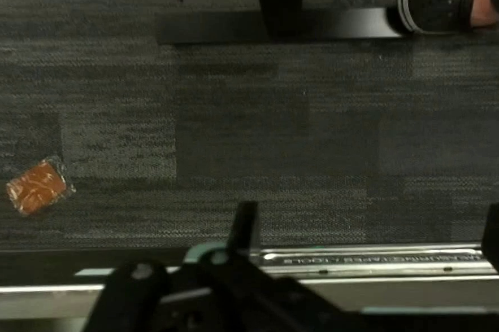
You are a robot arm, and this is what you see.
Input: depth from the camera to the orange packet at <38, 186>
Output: 119.7 centimetres
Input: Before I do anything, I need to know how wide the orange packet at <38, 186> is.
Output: 11.9 centimetres
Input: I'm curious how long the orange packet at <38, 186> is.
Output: 17.6 centimetres
